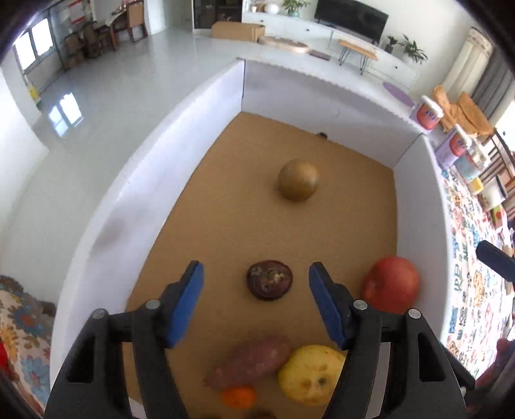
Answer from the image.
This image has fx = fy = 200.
Prompt: To bring the camera into contact with one of the yellow fruit near (311,374) or the brown round fruit near (298,180), which needs less travel?
(A) the yellow fruit (B) the brown round fruit
Response: A

Prompt: Is it correct to say that the brown round fruit near (298,180) sits nearer to the camera than the sweet potato near (251,361)?
(A) no (B) yes
Response: A

Prompt: Cropping slivers off the image's upper edge, which object is lost sooner, the dark purple mangosteen near (269,279) or the sweet potato near (251,361)?
(A) the sweet potato (B) the dark purple mangosteen
Response: B

